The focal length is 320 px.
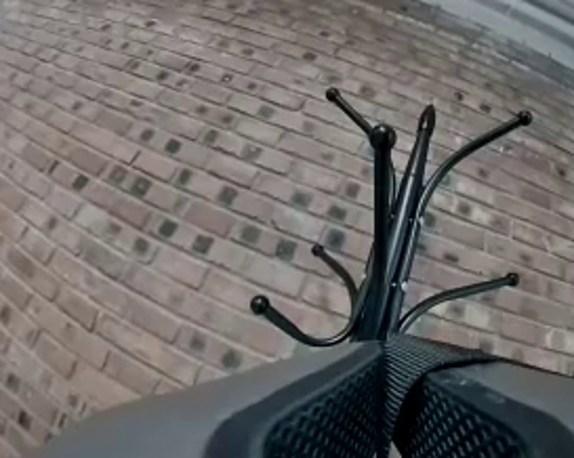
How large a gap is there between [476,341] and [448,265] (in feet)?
0.564

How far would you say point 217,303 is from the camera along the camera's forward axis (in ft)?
2.093

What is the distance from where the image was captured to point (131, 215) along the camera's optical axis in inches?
27.94

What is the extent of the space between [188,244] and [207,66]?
1.649 feet

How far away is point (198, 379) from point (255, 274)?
226mm

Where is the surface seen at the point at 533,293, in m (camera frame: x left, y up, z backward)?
(-0.544, -0.166, -0.578)

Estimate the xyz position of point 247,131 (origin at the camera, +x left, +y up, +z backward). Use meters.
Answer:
(0.102, 0.231, -0.757)

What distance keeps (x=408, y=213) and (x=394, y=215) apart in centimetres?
1.8

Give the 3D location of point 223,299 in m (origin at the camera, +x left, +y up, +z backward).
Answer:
(0.125, -0.137, -0.639)

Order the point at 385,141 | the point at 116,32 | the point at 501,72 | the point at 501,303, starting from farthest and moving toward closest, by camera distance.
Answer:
1. the point at 116,32
2. the point at 501,72
3. the point at 501,303
4. the point at 385,141

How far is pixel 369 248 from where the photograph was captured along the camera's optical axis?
2.121 feet

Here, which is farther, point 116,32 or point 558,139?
point 116,32

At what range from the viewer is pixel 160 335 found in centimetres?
62.7

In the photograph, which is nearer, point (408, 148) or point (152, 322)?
point (152, 322)

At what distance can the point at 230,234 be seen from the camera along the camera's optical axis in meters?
0.679

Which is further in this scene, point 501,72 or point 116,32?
point 116,32

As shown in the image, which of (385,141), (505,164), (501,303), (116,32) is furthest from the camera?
(116,32)

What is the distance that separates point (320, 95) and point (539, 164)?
642mm

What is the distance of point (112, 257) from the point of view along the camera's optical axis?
0.683 metres

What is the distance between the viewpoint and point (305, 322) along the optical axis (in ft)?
2.012

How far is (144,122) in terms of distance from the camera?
78.6 cm

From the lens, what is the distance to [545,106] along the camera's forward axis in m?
0.739

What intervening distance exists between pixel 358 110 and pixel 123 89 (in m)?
0.651
